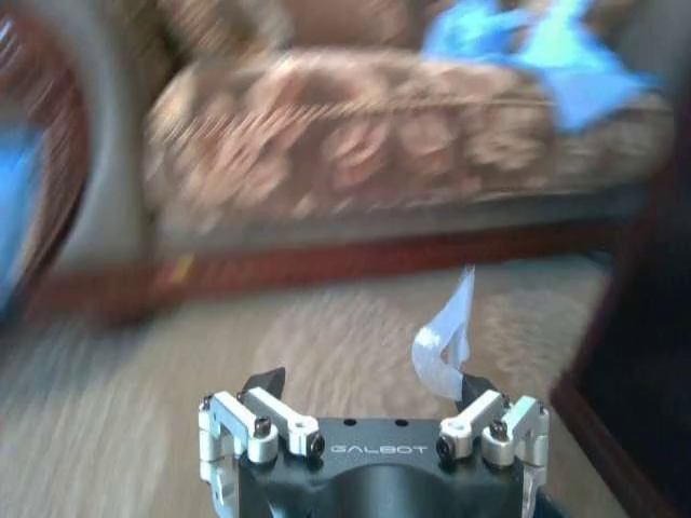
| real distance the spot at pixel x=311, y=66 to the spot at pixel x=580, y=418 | 0.775 m. |
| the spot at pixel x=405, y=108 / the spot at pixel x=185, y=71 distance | 0.432 m. |
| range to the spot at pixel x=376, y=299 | 1.001 m. |
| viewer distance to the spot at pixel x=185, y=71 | 0.661 m. |
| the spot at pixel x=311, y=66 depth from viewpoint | 0.697 m. |
